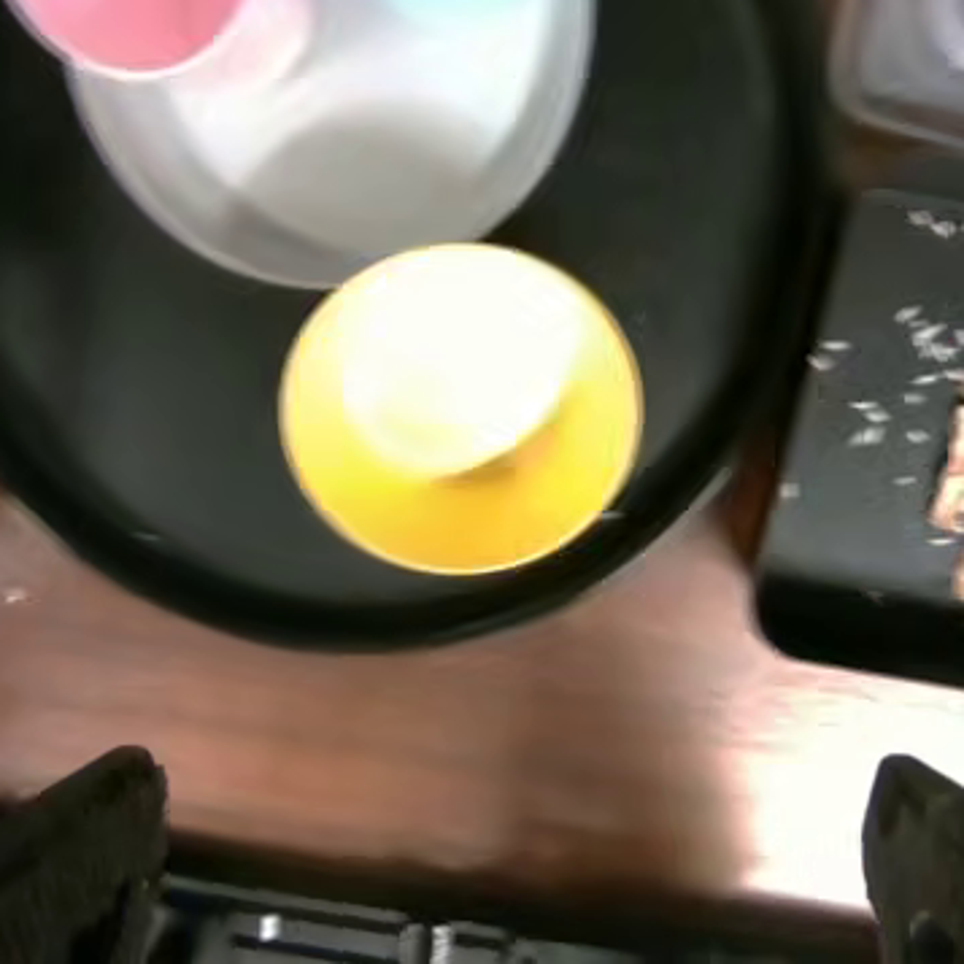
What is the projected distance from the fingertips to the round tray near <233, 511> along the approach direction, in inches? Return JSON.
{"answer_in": 10.2}

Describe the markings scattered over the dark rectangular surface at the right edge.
Small white flecks

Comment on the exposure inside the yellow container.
Part of its interior is overexposed, showing as a bright, washed-out white area.

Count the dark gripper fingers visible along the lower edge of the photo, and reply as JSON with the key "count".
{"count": 2}

